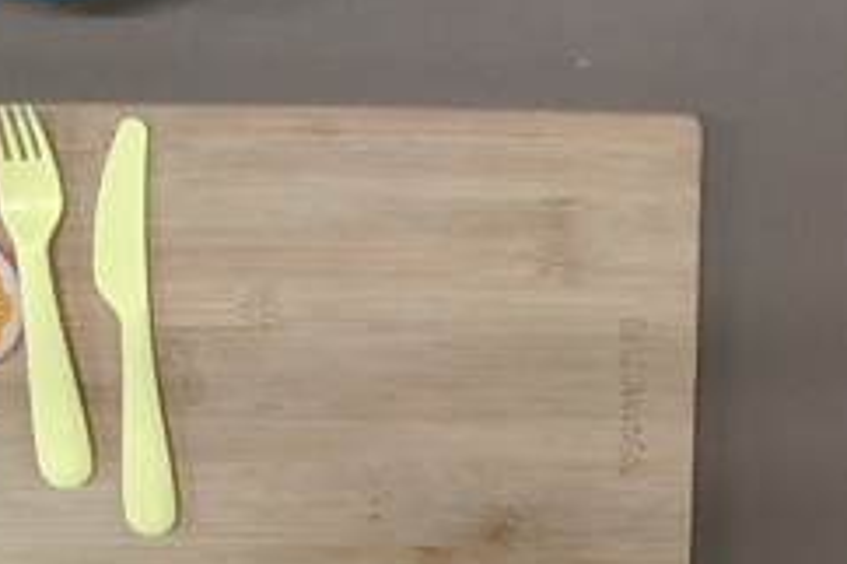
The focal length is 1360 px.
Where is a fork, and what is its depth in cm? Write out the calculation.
Position in the image: (26, 162)
Opposite edges: (16, 107), (73, 484)
Size in pixels = sqrt((73 - 16)^2 + (484 - 107)^2) = 381 px
True size: about 15.7 cm
Distance = focal length * true size / size in pixels = 1360 * 15.7 / 381 = 56.0 cm
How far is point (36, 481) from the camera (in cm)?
56.9
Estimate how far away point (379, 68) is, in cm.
55.4
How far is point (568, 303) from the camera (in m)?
0.561
